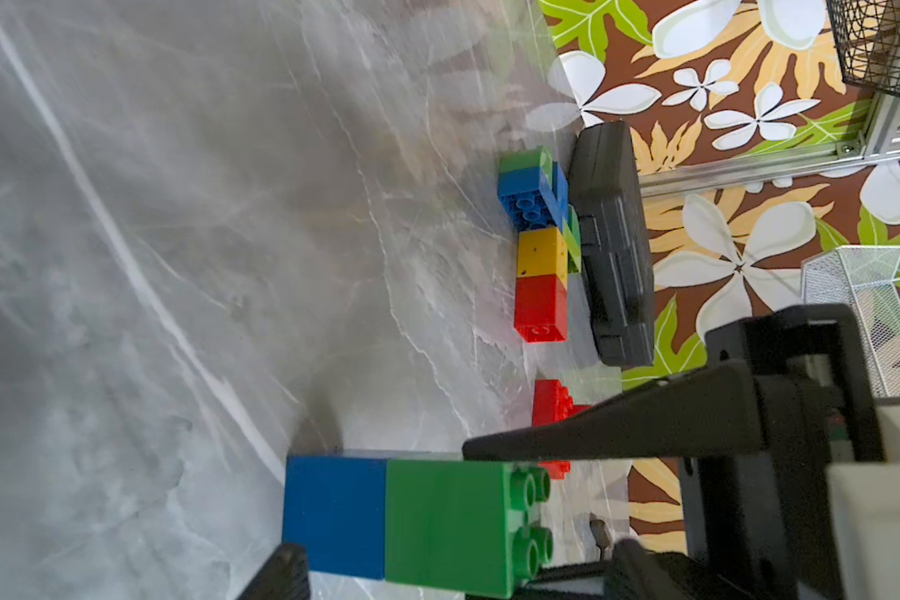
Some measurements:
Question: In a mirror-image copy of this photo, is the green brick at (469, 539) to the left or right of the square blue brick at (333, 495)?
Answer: left

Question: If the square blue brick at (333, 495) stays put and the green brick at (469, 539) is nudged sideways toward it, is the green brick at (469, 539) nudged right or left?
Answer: left

